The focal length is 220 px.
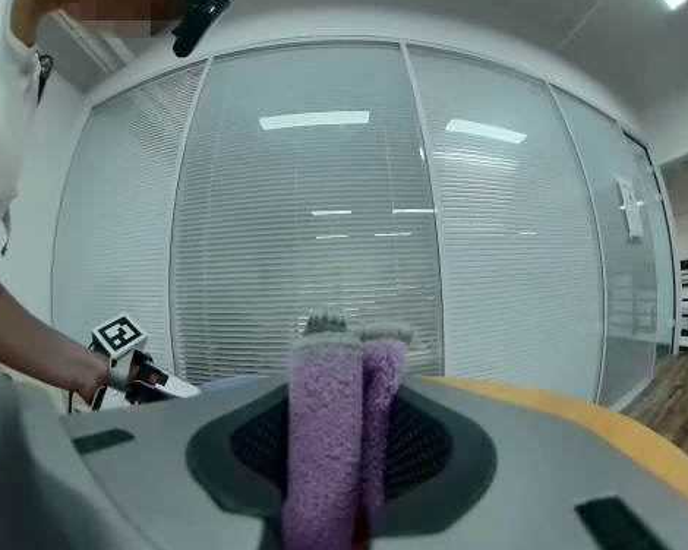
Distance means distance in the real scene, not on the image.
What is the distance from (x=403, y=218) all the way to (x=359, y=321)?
0.42m

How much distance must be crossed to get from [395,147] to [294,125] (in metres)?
0.45

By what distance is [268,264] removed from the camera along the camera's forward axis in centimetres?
80.4

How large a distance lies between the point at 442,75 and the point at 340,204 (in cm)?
93.9

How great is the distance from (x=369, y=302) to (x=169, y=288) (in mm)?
822

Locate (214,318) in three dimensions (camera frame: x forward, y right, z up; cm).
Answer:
(79.5, -50.9, -17.3)

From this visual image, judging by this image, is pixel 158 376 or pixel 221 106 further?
pixel 221 106

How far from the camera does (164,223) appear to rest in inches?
31.46

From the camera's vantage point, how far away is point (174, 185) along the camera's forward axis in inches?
31.34

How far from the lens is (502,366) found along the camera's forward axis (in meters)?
0.78

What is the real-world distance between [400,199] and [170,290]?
1016 mm

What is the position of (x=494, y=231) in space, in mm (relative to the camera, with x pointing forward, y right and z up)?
(808, 629, 178)

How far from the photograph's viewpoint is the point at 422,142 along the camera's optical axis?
0.82 m

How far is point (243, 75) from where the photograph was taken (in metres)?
0.84

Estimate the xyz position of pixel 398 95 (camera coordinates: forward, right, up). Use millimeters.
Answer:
(836, 254, 836)

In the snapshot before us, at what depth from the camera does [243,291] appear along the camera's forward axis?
80.0 cm

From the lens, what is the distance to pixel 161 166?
0.81 m

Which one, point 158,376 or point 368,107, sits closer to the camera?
point 158,376

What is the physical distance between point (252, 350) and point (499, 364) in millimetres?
1008

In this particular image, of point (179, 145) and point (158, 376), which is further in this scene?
point (179, 145)

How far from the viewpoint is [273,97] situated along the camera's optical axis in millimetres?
833
